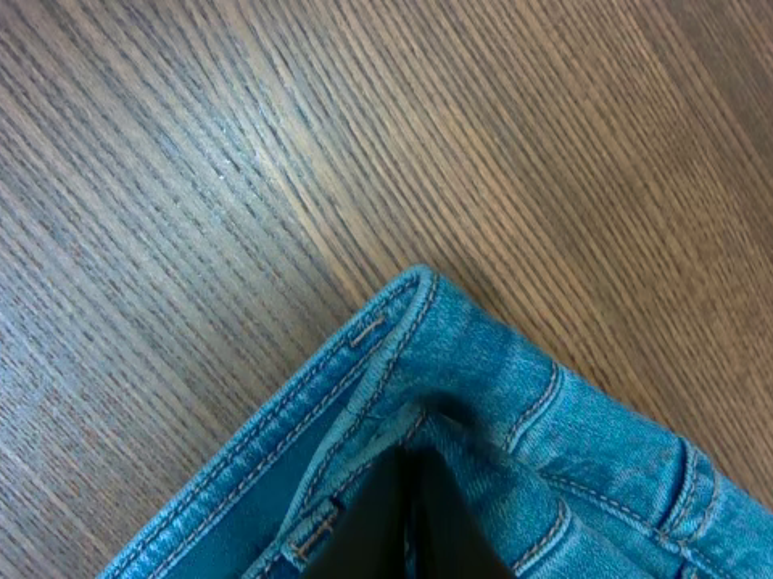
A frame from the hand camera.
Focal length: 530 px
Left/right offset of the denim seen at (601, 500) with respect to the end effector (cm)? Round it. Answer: Right by 4 cm
